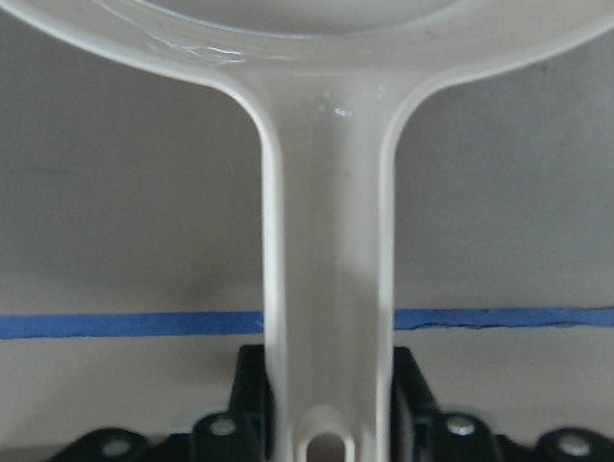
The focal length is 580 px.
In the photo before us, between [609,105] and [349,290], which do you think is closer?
[349,290]

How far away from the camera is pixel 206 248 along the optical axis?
0.678 ft

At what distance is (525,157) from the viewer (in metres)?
0.215

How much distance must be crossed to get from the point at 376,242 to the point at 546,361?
0.133 metres

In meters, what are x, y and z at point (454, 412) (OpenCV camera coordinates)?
(0.029, 0.036, 0.115)

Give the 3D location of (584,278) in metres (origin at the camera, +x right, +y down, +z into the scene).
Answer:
(0.107, 0.018, 0.229)

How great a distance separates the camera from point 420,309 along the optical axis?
0.223 m

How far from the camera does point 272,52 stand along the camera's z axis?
0.541 ft

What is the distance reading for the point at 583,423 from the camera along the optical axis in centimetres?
24.4

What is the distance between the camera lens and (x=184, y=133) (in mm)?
197

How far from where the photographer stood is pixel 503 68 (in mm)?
142

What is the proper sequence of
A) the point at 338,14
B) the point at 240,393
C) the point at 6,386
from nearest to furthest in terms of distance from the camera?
the point at 240,393
the point at 338,14
the point at 6,386

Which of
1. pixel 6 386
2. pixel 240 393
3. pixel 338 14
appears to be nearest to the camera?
pixel 240 393

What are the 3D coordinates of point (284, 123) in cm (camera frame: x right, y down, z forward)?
(-0.5, -2.6, 13.9)

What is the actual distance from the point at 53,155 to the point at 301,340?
111 millimetres

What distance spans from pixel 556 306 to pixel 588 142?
63 mm

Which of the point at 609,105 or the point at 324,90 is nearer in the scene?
the point at 324,90

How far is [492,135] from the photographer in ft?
0.692

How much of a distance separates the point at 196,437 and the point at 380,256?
2.40 inches

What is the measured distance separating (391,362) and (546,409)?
0.134m

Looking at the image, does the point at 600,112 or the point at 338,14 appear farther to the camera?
the point at 600,112

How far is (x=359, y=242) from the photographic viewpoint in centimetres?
14.1
